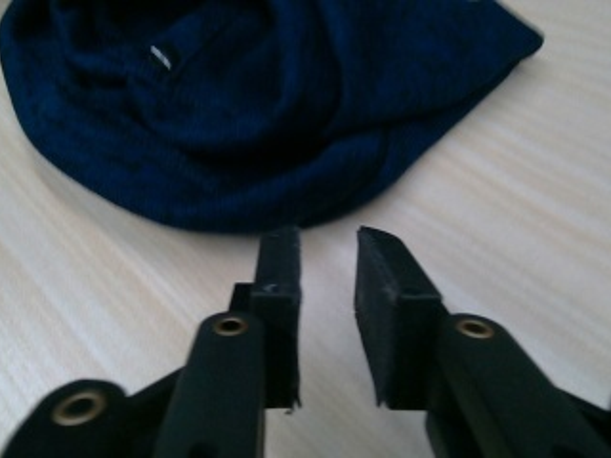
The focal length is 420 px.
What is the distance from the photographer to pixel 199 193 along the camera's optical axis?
0.509 ft

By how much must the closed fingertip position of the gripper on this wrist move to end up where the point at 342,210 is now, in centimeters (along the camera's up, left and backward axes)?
(1.4, -1.1, -5.4)

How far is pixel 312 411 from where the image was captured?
133 millimetres

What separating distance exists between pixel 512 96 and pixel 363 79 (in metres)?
0.082

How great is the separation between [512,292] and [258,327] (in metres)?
0.112

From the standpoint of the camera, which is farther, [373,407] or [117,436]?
[373,407]

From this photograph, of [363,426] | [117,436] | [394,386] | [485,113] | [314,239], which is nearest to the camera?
[117,436]

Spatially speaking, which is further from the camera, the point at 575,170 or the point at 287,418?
the point at 575,170

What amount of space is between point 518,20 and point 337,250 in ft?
0.444

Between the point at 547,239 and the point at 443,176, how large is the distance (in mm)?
44

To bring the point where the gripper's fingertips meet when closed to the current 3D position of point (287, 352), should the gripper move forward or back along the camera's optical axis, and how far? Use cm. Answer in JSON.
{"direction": "back", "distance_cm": 3.4}

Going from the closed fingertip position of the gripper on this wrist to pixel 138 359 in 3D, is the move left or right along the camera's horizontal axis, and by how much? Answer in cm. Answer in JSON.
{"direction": "left", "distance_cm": 6.1}

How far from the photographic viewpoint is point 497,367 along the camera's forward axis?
6.2 centimetres

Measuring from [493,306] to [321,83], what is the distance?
0.322ft

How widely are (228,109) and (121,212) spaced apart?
62 mm

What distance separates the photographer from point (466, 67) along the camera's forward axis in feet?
0.580

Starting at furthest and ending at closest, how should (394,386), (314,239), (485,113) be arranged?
1. (485,113)
2. (314,239)
3. (394,386)

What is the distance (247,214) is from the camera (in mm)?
152

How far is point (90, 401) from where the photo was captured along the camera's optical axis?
0.059 meters

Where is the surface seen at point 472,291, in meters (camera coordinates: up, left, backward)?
(-0.022, -0.059, -0.150)

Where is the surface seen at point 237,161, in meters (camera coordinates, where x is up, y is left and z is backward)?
(0.026, 0.026, -0.156)

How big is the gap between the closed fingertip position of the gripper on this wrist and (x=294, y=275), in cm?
3.0

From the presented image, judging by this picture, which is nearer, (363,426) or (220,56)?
(363,426)

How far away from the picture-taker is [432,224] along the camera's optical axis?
16.3 cm

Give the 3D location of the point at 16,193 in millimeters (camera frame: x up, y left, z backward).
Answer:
(16, 127, -175)

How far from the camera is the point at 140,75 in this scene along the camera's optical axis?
16.1cm

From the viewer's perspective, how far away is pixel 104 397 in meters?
0.059
